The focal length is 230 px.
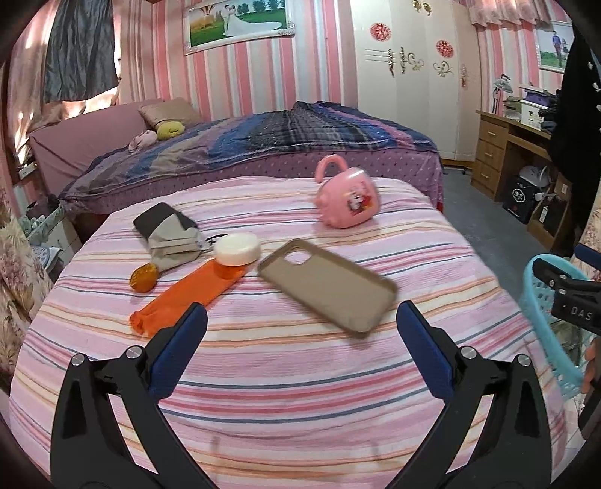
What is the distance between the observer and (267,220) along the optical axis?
1.155ft

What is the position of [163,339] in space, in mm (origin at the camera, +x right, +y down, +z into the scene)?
(-53, 39, 72)

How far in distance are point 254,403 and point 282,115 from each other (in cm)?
185.4

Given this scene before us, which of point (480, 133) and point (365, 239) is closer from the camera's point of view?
point (365, 239)

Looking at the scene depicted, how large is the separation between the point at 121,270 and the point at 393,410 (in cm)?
37.9

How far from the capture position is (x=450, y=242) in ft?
0.891

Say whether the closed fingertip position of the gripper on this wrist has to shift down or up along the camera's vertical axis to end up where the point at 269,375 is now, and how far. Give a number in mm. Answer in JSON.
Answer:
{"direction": "down", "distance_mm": 74}

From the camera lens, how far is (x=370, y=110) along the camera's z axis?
75.16 inches

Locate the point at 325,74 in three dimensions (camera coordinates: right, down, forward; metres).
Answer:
(0.290, -1.911, 2.201)

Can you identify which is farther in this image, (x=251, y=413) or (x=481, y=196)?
(x=481, y=196)

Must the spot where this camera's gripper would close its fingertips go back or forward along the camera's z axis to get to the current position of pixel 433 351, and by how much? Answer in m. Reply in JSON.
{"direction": "back", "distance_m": 0.062}

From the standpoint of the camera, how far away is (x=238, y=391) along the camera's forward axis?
150mm

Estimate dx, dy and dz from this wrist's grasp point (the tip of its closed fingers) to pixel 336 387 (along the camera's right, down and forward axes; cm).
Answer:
(2.8, 7.8, 2.0)

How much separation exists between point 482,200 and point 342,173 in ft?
6.215

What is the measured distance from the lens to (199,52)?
1914 mm

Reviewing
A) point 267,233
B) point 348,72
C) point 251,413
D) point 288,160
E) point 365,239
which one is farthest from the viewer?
point 348,72

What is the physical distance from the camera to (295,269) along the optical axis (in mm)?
265

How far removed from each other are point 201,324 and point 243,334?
108mm

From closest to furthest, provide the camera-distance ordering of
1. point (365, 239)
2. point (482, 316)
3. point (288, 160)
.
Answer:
point (482, 316)
point (365, 239)
point (288, 160)

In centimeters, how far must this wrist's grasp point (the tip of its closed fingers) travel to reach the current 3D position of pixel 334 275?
12.5

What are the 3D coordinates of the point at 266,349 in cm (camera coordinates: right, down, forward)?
(-2.9, 9.4, 18.2)

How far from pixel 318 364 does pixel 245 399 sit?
0.066m

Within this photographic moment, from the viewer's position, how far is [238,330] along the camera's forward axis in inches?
7.83

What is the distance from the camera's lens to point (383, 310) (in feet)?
0.663

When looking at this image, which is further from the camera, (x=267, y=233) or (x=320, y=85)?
(x=320, y=85)

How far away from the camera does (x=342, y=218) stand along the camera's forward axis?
30.2 cm

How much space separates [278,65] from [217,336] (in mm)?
2851
